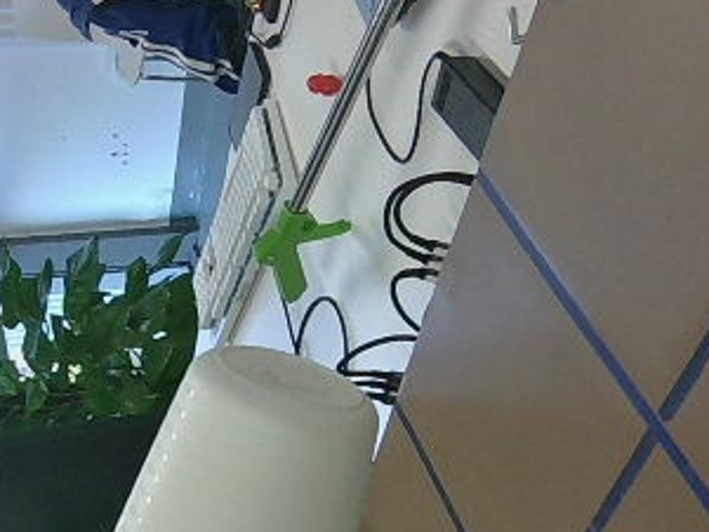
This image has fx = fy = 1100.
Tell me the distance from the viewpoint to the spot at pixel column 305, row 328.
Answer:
About 1.325 meters from the camera.
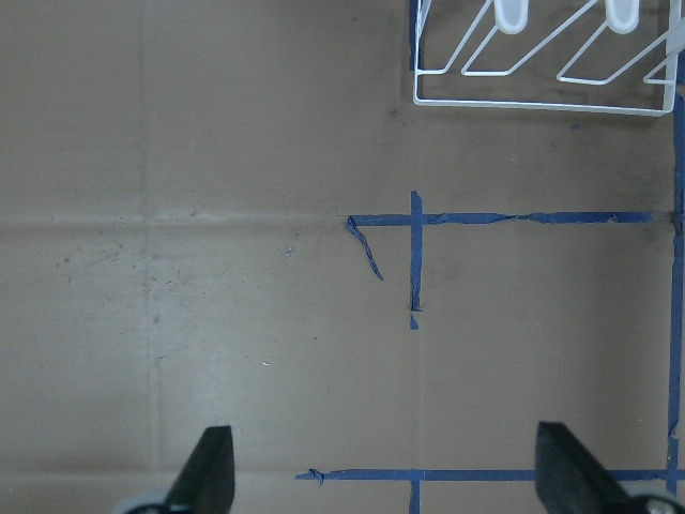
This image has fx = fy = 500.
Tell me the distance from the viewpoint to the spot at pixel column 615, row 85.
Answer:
About 0.445 meters from the camera.
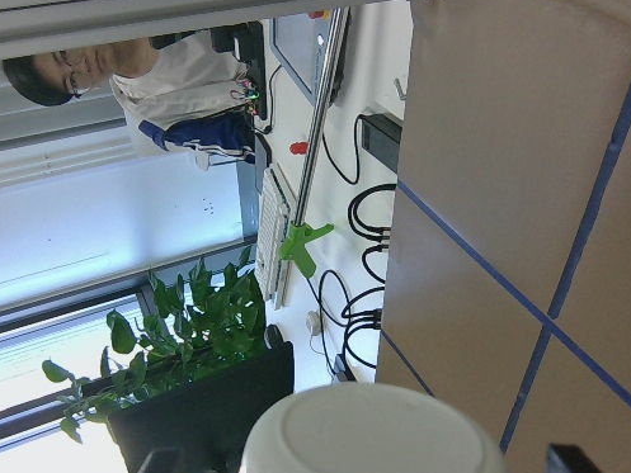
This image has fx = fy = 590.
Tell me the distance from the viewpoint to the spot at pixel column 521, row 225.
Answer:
About 0.488 meters from the camera.
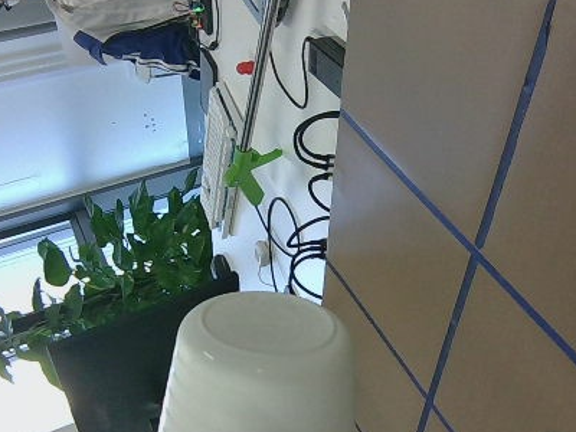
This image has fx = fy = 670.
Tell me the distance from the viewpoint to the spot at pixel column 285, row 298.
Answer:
About 0.234 meters from the camera.
